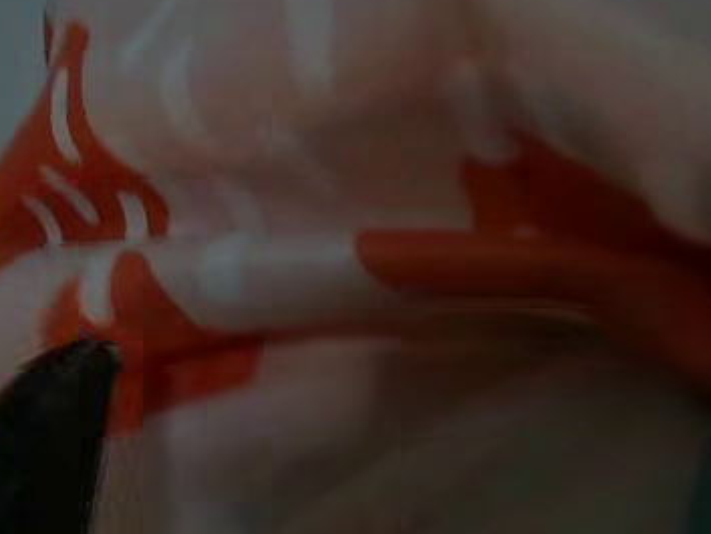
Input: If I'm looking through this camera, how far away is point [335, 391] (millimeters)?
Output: Looks like 104 millimeters.
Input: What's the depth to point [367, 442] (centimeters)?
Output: About 10.0 centimeters.
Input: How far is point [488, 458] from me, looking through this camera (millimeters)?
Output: It's about 100 millimeters away.
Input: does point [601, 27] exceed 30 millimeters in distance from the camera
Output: yes
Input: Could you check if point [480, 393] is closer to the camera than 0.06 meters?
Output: no
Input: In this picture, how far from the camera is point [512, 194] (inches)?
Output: It's about 3.2 inches away.
